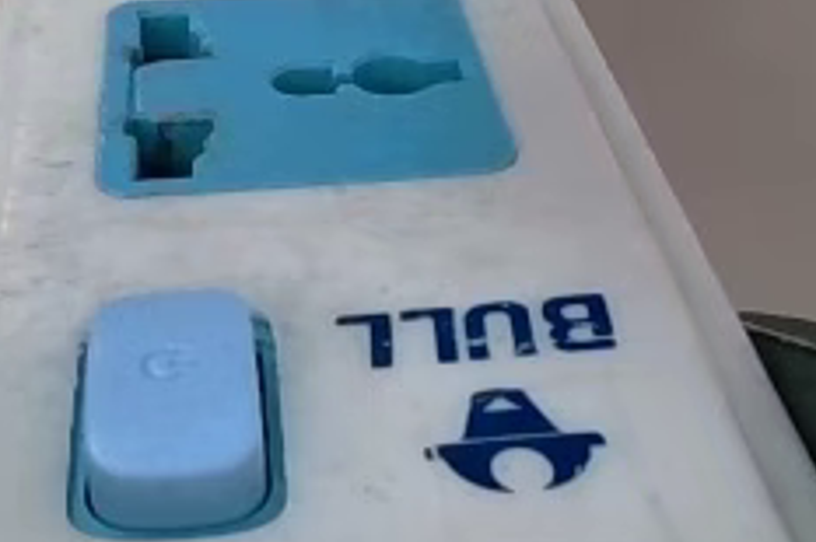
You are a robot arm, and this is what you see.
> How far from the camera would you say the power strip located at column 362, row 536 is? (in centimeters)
7.6 centimeters.
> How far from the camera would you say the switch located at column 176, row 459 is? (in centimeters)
7.6 centimeters.
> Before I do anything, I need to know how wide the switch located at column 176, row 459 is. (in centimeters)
1.0 centimeters.
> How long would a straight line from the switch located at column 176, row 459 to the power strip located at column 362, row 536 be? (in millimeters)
11 millimeters.
